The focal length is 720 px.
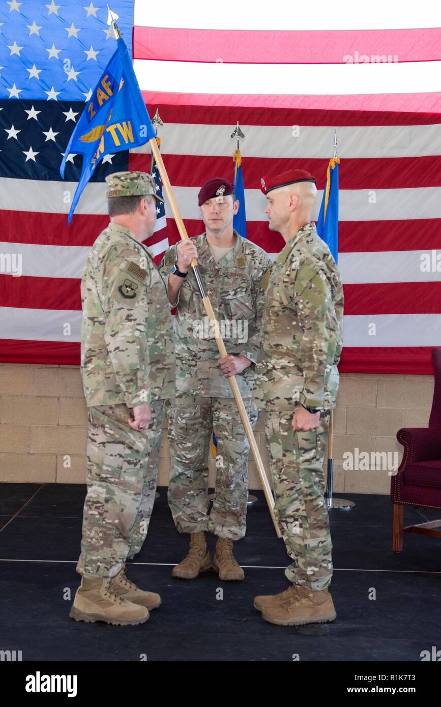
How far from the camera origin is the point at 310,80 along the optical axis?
4910 mm

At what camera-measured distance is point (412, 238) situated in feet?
16.1

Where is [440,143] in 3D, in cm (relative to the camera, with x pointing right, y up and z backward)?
(149, 142, -489)

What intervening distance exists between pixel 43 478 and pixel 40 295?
133 cm

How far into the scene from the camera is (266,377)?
259 cm

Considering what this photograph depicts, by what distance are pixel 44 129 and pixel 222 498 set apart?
9.75 ft

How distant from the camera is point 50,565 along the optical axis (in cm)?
324

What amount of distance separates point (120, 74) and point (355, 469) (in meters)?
3.20

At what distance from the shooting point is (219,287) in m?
3.17

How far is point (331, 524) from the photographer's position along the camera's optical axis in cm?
424

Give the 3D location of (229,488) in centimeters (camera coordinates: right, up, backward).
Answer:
(4, -58, -310)

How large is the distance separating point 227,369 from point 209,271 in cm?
46

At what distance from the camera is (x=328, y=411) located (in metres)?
2.51

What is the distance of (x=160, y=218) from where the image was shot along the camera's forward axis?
185 inches

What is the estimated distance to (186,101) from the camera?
4.91m

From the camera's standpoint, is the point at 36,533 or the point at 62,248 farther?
the point at 62,248

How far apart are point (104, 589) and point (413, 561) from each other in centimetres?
169

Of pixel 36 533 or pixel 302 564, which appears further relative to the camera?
pixel 36 533

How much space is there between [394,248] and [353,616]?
2.87 metres

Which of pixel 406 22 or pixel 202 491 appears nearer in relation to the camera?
pixel 202 491

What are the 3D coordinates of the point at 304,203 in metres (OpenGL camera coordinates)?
(0.30, 0.53, -2.57)
